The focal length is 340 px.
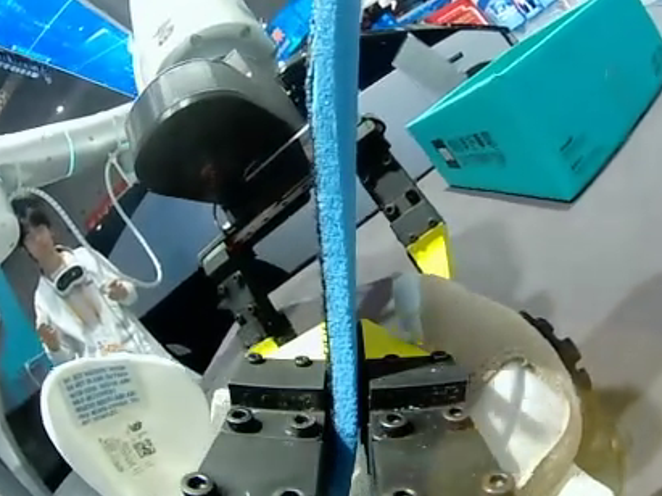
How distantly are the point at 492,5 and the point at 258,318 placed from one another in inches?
296.99

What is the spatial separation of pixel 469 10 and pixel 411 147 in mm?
5197

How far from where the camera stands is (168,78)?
121mm

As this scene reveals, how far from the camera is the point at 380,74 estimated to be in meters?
2.364

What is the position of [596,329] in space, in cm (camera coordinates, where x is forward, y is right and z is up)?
(14.8, 14.9, -5.3)

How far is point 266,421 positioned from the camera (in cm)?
7.2

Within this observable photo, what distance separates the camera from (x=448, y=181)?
593mm

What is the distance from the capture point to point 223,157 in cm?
15.6

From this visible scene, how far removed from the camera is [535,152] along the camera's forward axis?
10.51 inches

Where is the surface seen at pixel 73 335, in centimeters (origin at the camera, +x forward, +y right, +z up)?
(109.2, -106.4, -40.6)

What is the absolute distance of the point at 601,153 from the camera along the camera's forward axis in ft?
0.818

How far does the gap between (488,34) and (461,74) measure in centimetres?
242.2

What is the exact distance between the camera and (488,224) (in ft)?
1.204

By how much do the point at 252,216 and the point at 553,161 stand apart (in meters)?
0.261

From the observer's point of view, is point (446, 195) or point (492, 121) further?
point (446, 195)

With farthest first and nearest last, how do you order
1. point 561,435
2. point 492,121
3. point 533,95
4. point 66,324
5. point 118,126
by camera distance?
point 66,324 > point 118,126 > point 492,121 > point 533,95 > point 561,435

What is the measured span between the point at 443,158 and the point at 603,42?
12.77 inches

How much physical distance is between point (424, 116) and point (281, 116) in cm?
37.6

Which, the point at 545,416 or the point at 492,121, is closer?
the point at 545,416

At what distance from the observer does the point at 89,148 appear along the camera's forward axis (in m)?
0.507

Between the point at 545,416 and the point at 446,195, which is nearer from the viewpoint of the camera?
the point at 545,416

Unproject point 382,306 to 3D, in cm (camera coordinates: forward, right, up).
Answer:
(38.7, 5.8, -6.8)

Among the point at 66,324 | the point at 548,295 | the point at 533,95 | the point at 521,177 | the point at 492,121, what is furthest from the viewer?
the point at 66,324
